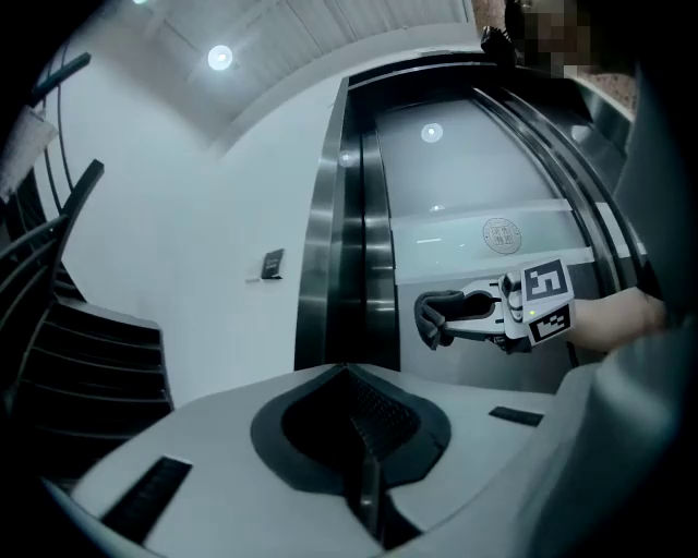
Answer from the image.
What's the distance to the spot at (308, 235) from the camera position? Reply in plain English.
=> Approximately 39.1 centimetres.
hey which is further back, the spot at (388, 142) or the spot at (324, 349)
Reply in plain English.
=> The spot at (388, 142), it's more distant.
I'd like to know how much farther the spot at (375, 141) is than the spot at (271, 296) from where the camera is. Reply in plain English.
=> Roughly 28.4 centimetres farther from the camera.
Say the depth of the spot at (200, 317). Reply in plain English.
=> The spot at (200, 317) sits about 64.2 centimetres away.
